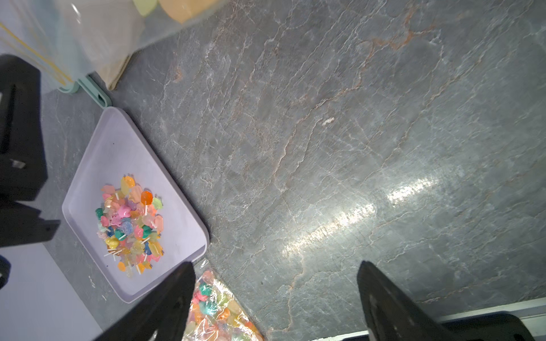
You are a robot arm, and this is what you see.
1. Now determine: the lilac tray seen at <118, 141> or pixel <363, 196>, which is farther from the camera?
lilac tray seen at <118, 141>
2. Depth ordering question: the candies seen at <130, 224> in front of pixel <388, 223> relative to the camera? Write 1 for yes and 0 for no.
0
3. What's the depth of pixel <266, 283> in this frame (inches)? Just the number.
11.3
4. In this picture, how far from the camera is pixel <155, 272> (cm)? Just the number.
38.2
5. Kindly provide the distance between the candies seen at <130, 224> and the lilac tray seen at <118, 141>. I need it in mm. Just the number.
153
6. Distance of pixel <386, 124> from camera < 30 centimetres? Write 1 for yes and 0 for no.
1
